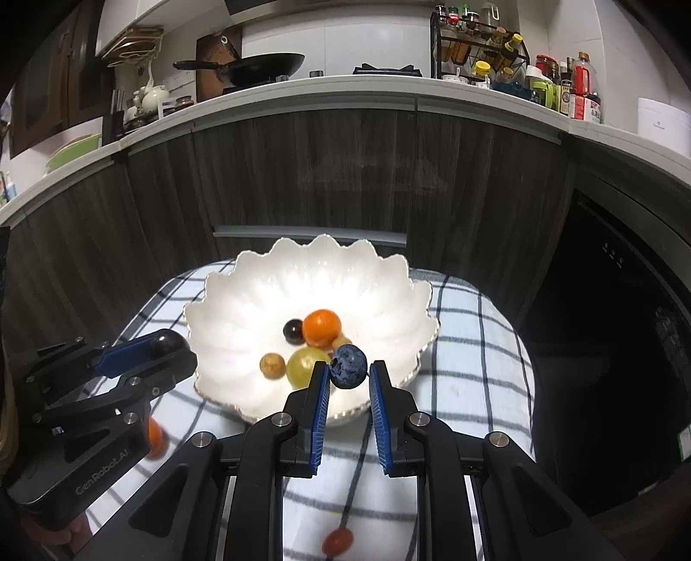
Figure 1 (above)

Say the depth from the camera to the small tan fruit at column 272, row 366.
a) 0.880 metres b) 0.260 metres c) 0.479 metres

b) 0.260 metres

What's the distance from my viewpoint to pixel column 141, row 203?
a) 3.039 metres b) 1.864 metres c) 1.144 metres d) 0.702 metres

d) 0.702 metres

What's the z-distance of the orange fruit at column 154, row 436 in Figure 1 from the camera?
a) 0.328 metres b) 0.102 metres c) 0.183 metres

c) 0.183 metres

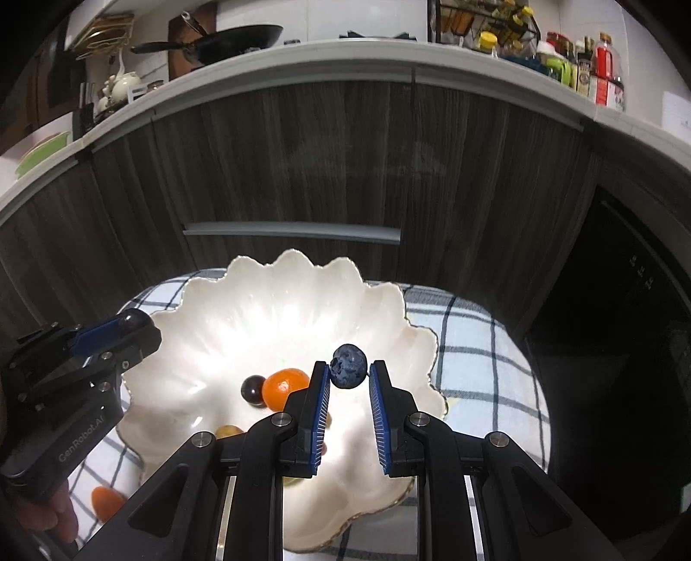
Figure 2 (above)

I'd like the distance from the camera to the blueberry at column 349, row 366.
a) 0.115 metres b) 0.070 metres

a) 0.115 metres

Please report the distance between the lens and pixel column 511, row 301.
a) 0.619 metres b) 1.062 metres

a) 0.619 metres

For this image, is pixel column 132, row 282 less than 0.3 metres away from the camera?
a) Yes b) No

b) No

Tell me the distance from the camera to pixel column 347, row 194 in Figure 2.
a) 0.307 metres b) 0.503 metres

b) 0.503 metres

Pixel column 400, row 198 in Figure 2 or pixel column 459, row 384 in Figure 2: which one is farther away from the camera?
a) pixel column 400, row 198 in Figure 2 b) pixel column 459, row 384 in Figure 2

a) pixel column 400, row 198 in Figure 2

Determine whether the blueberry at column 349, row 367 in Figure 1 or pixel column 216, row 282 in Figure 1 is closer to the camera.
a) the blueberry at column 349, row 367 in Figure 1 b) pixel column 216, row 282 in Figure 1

a) the blueberry at column 349, row 367 in Figure 1

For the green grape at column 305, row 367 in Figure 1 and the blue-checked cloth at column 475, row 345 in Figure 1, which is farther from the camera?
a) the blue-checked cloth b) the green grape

a) the blue-checked cloth

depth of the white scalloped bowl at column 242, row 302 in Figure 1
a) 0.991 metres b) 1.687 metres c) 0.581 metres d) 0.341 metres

d) 0.341 metres

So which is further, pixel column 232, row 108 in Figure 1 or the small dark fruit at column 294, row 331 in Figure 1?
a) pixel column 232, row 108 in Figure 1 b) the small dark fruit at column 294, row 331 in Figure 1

a) pixel column 232, row 108 in Figure 1

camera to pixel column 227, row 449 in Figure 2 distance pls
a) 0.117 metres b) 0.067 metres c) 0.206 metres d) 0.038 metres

b) 0.067 metres

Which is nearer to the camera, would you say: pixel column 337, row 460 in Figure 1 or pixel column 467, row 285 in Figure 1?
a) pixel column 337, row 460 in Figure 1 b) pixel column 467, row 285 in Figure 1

a) pixel column 337, row 460 in Figure 1

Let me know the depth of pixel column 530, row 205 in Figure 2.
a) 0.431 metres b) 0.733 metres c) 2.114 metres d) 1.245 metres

a) 0.431 metres

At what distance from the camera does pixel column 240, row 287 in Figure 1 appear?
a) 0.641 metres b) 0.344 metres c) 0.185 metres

b) 0.344 metres

